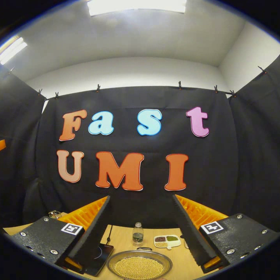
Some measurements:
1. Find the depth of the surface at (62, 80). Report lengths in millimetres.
1473 millimetres
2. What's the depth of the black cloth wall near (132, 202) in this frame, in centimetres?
73.6 centimetres
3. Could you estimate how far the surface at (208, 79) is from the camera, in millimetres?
1373 millimetres
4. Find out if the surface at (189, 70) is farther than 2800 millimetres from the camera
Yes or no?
No
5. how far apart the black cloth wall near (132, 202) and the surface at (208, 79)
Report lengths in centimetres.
188.8 centimetres
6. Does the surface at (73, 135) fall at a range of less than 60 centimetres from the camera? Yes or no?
No
